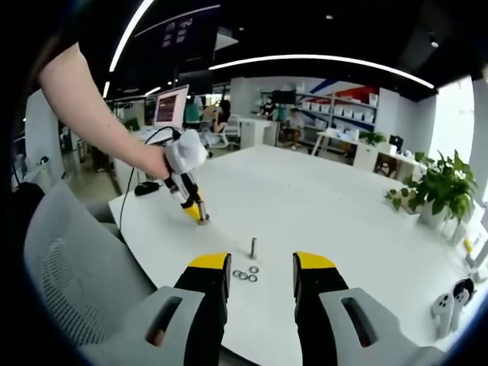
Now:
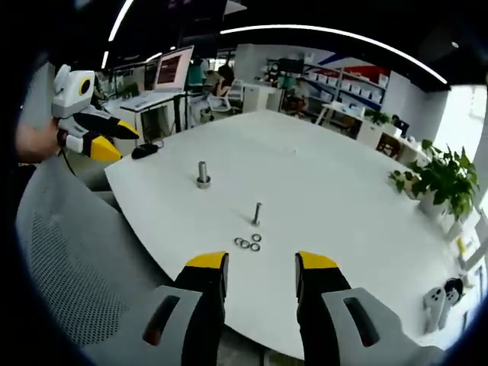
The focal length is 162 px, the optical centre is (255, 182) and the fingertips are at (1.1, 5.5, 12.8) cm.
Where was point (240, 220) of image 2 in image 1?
[238, 254]
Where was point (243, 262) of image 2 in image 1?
[242, 292]
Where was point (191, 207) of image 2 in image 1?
[192, 242]
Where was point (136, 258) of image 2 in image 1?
[142, 288]
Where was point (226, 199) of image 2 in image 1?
[224, 235]
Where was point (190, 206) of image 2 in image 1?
[191, 241]
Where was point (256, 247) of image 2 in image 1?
[253, 278]
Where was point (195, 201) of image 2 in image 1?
[195, 238]
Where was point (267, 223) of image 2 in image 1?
[264, 254]
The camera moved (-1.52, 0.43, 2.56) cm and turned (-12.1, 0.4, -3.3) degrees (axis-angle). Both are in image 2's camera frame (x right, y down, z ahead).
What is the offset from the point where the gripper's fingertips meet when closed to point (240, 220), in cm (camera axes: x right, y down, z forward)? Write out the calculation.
Same point in image 1: (238, 254)
Lens distortion: small
Corrected for the turn = (238, 254) rotated by (12.1, -0.4, 3.3) degrees = (235, 215)
Shift in x = 235 − 240 = -5 px, too small to triangulate
Depth by eye ≈ 32.4 cm
Right of the camera ≈ -3.0 cm
Down from the camera ≈ 7.8 cm
From the fingertips = (right, down, depth) − fingertips = (-3.0, 7.8, 32.4) − (1.1, 5.5, 12.8) = (-4.1, 2.3, 19.6) cm
If I closed now, would that point be between the fingertips? no
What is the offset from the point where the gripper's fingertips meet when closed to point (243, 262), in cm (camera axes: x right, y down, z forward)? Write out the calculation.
Same point in image 1: (242, 292)
Lens distortion: too large to triangulate
Depth by eye ≈ 25.1 cm
Right of the camera ≈ -2.0 cm
Down from the camera ≈ 13.7 cm
From the fingertips = (right, down, depth) − fingertips = (-2.0, 13.7, 25.1) − (1.1, 5.5, 12.8) = (-3.1, 8.2, 12.3) cm
If I closed now, would that point be between the fingertips? no
